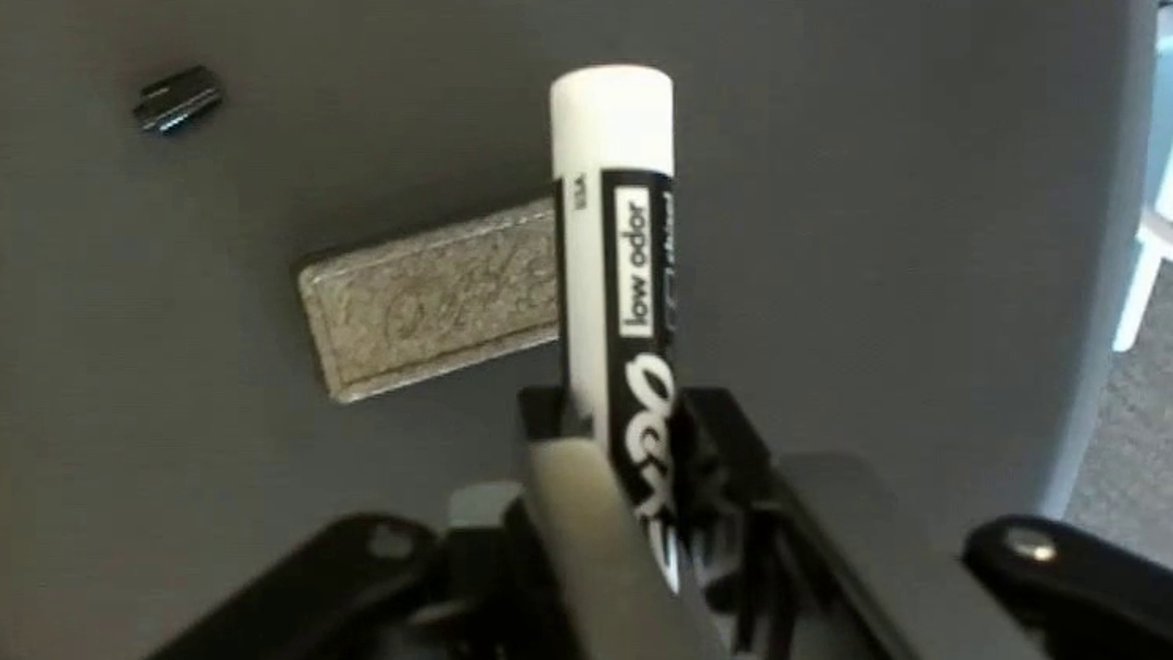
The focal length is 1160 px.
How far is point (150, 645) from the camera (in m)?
0.44
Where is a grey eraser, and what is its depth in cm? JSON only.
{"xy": [430, 303], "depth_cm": 40.0}
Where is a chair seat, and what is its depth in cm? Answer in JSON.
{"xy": [163, 521], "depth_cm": 43.3}
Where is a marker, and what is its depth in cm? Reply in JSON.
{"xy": [616, 253], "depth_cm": 15.7}
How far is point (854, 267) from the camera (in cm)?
45.7
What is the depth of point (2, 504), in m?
0.44
